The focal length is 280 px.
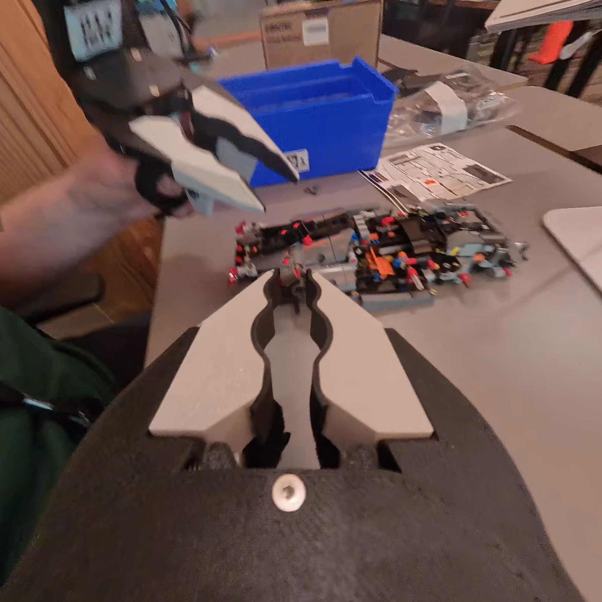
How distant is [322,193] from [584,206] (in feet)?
1.03

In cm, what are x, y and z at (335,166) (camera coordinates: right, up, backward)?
(5.2, 20.7, -42.9)

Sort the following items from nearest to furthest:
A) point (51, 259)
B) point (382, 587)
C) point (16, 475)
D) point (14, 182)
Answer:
point (382, 587) → point (16, 475) → point (51, 259) → point (14, 182)

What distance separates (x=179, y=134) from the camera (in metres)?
0.19

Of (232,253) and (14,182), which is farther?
(14,182)

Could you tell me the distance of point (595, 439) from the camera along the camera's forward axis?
0.19 m

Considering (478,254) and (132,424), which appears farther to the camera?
(478,254)

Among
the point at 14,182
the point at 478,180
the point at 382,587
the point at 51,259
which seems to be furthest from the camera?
the point at 14,182

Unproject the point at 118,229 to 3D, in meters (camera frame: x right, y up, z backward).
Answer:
(-0.202, 0.079, -0.300)

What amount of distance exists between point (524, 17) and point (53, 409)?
20.93 inches

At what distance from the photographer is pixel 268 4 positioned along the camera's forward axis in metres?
4.77

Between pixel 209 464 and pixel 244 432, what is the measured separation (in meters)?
0.01

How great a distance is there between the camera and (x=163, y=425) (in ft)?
0.21

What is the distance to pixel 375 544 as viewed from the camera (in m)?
0.04

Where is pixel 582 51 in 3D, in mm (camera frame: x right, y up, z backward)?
(2435, 2172, -2497)

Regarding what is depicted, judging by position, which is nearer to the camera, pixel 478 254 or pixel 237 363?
pixel 237 363

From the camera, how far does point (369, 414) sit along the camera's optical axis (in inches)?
2.67

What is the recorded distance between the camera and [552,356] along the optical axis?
228 millimetres

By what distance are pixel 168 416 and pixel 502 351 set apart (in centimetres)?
25.9

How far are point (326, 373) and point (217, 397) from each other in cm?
2.9

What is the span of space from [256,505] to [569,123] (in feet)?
2.30

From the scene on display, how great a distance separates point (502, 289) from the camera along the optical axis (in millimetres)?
274

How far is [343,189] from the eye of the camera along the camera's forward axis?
0.41m
